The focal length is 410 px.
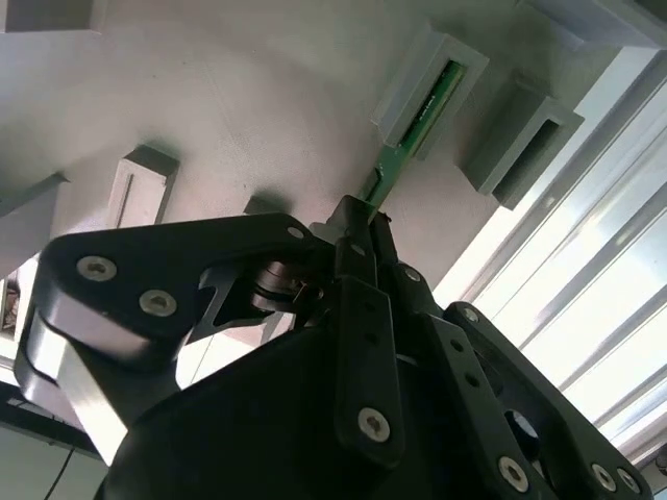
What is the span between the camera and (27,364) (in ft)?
0.262

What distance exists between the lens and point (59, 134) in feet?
0.504

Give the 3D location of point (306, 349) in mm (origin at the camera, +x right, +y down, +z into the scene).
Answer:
(-5, 21, 84)

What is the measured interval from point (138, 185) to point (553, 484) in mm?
154

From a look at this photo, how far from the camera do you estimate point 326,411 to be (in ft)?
0.221

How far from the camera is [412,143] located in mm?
129

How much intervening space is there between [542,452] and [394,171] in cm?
9.1

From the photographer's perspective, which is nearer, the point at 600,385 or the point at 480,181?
the point at 480,181

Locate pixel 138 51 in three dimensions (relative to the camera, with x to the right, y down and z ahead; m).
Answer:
(-0.065, -0.066, 0.138)

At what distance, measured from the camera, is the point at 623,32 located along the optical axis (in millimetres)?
107

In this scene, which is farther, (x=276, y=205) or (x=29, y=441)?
(x=29, y=441)

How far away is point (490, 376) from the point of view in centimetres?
10.9

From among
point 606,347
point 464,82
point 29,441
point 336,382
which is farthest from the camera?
point 29,441

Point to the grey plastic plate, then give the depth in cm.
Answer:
(241,94), 14.4 cm

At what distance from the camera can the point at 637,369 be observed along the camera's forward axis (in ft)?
0.702

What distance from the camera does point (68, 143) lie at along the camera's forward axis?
0.155m

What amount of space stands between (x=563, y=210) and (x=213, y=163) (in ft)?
0.471

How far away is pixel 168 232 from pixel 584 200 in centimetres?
16.0
